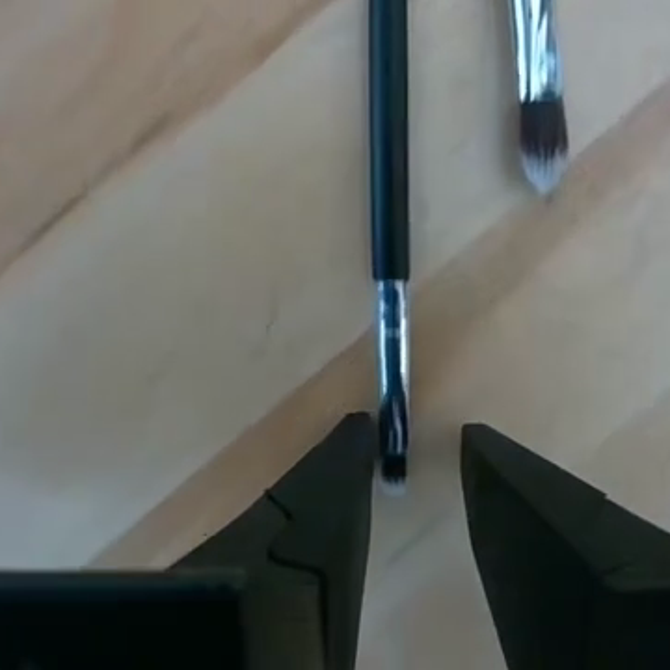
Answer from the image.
Q1. lateral offset of the dark-handled brush located at (391,170) from the end effector's fingertips. Report lengths in inches. Use a full sentence.
A1. The horizontal offset in the image from the tool tip to the dark-handled brush located at (391,170) is 0.2 in to the left.

Q2. Give the up/down error between the gripper's forward axis and the dark-handled brush located at (391,170), measured in the wrist camera view. Report lengths in inches. Use a full sentence.
A2. According to the wrist camera, the dark-handled brush located at (391,170) sits relative to the claw's center line at 1.9 in up.

